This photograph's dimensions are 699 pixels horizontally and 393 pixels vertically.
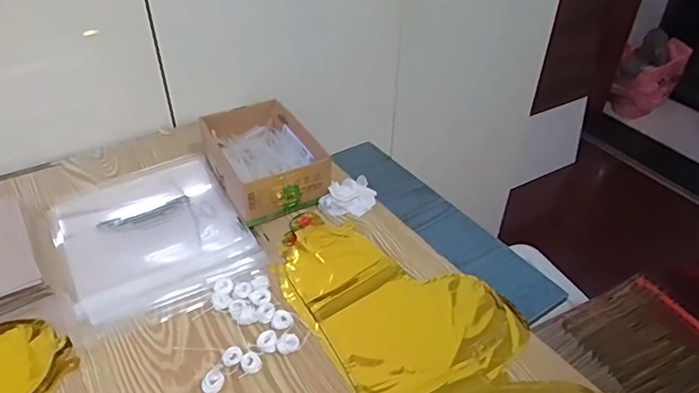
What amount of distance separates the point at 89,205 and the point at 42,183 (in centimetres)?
11.5

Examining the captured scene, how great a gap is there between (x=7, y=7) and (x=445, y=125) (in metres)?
1.268

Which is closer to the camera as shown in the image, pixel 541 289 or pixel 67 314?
pixel 67 314

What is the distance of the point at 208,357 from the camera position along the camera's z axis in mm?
523

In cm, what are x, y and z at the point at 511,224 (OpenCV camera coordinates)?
(58.3, 9.9, 187.2)

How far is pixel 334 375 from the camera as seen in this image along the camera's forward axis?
0.514m

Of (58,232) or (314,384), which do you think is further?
(58,232)

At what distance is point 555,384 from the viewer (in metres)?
0.506

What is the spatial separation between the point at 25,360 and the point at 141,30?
49.3 cm

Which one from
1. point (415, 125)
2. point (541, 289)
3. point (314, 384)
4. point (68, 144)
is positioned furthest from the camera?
point (415, 125)

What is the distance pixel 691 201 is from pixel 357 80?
1.896m

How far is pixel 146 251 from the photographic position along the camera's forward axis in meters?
0.634

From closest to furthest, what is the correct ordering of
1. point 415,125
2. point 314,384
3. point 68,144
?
point 314,384 → point 68,144 → point 415,125

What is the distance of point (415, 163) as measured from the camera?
1.848 metres

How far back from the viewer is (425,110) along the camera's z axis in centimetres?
168.2

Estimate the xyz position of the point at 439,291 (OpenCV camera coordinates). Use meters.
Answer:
(0.103, 0.109, 0.594)

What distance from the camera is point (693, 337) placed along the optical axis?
3.026 ft

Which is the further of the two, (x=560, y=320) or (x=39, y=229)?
(x=560, y=320)

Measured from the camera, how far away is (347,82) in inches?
52.39

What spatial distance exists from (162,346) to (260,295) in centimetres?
11.1

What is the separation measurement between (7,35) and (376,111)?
0.852 meters

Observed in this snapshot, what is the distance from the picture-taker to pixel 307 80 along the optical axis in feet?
4.493

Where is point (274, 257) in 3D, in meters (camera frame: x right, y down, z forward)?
(-0.091, 0.074, 0.638)
